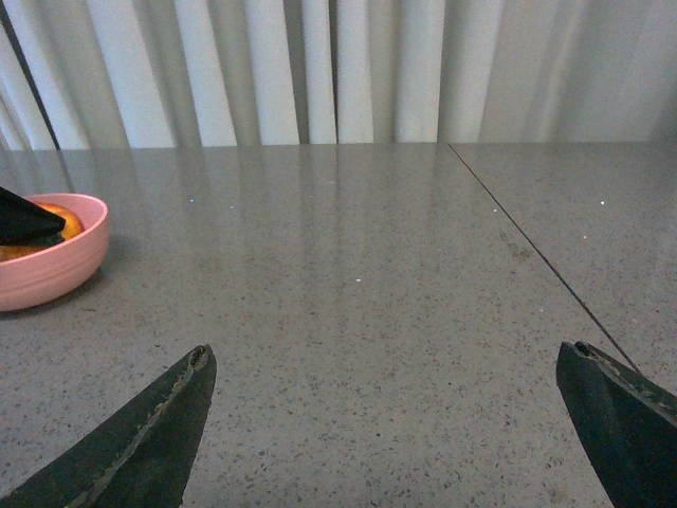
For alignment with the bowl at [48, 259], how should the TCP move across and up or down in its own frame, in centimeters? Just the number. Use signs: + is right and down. -20.8, 7.4
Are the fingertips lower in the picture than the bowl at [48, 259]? yes
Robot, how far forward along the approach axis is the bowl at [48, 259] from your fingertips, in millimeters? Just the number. 171
